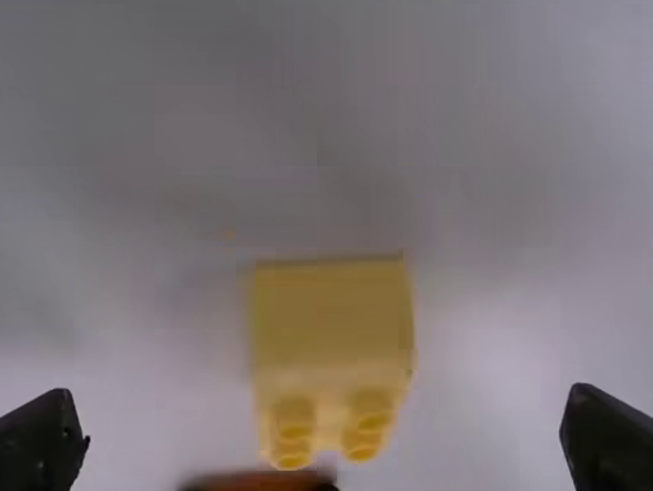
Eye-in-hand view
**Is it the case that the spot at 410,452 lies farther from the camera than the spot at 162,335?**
yes

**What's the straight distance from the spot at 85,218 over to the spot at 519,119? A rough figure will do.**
It's about 75 mm.

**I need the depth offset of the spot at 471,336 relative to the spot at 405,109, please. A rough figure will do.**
Roughly 56 mm.

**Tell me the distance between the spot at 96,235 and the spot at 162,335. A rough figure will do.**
Straight line: 33 mm.

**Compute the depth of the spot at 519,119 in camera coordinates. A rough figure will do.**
I'd estimate 83 mm.

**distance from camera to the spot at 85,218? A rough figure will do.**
I'd estimate 84 mm.

